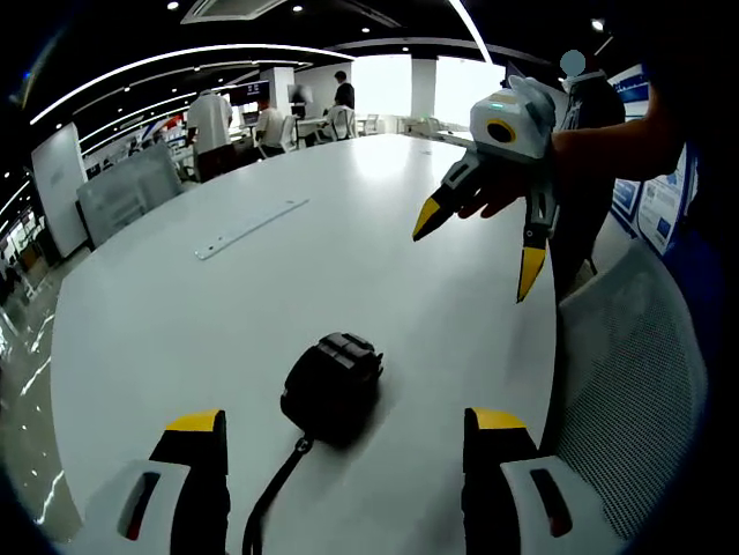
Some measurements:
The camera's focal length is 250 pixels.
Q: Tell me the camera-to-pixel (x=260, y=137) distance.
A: 2.92 m from the camera.
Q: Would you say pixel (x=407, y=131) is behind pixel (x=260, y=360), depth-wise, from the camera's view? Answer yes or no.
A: Yes.
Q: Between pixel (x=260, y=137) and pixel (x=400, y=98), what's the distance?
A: They're about 3.26 m apart.
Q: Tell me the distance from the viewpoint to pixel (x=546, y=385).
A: Pixel (x=546, y=385) sits about 0.21 m away.
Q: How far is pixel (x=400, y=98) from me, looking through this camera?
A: It's roughly 4.07 m from the lens.
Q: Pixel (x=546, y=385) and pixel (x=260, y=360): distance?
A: Straight line: 0.34 m.
